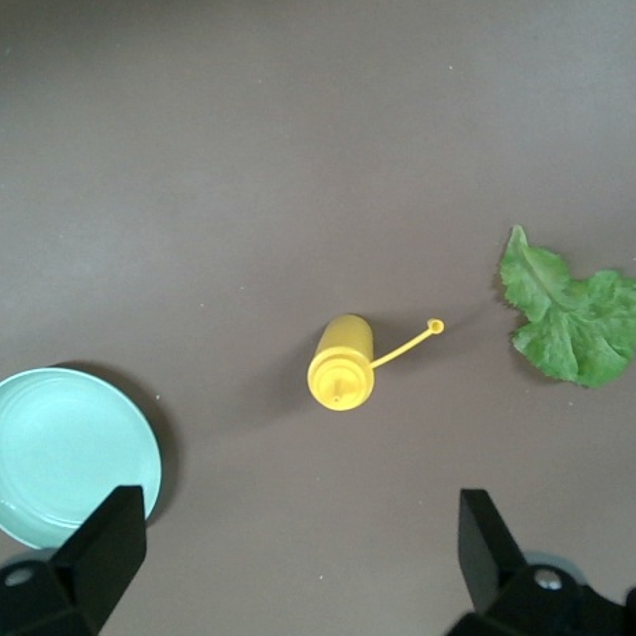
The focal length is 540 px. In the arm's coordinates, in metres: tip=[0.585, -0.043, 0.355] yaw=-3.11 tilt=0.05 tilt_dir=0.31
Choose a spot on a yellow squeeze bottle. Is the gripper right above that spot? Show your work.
Yellow squeeze bottle: pixel (343, 367)
Where the gripper would land: (340, 349)
Gap right in the picture ≈ 0.003 m
Gap up in the picture ≈ -0.009 m
Picture right, in the arm's axes = (cos(yaw), sin(yaw)) = (cos(-3.11), sin(-3.11)) = (-1.000, -0.032)
Picture up, in the arm's axes = (-sin(yaw), cos(yaw)) = (0.032, -1.000)
Move = gap right * picture right + gap up * picture up = 0.003 * (-1.000, -0.032) + (-0.009) * (0.032, -1.000) = (-0.003, 0.009) m
Target = tip + move = (0.585, -0.043) + (-0.003, 0.009) = (0.582, -0.034) m
Length of the move = sqrt((-0.003)^2 + 0.009^2) = 0.009 m
Lined up (within 0.02 m)? 0.009 < 0.02, so yes
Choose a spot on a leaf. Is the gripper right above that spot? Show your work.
Leaf: pixel (585, 328)
Where the gripper would land: (340, 349)
Gap right in the picture ≈ 0.223 m
Gap up in the picture ≈ -0.006 m (measured in the arm's xy plane; from this camera angle, the point appears above the landing spot)
Picture right, in the arm's axes = (cos(yaw), sin(yaw)) = (cos(-3.11), sin(-3.11)) = (-1.000, -0.032)
Picture up, in the arm's axes = (-sin(yaw), cos(yaw)) = (0.032, -1.000)
Move = gap right * picture right + gap up * picture up = 0.223 * (-1.000, -0.032) + (-0.006) * (0.032, -1.000) = (-0.223, -0.001) m
Target = tip + move = (0.585, -0.043) + (-0.223, -0.001) = (0.362, -0.044) m
Length of the move = sqrt((-0.223)^2 + (-0.001)^2) = 0.223 m
Lined up (within 0.02 m)? 0.223 >= 0.02, so no
